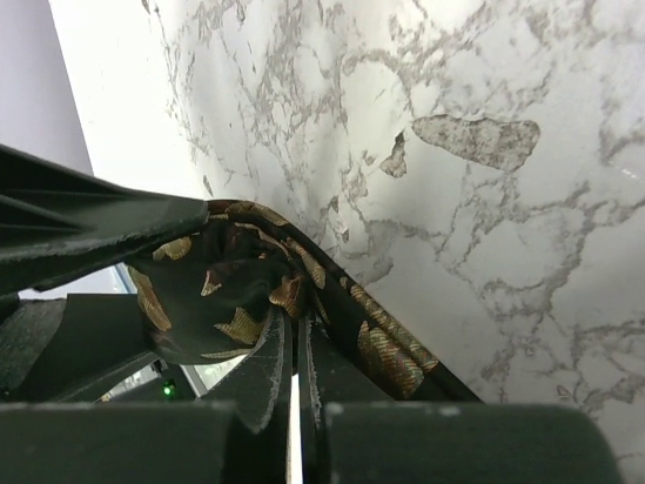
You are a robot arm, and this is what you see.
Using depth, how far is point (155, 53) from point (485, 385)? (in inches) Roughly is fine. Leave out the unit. 8
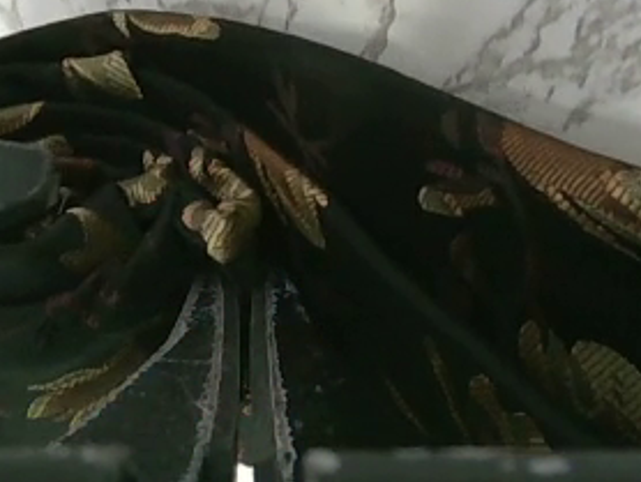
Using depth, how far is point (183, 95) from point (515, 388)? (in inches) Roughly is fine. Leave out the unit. 3
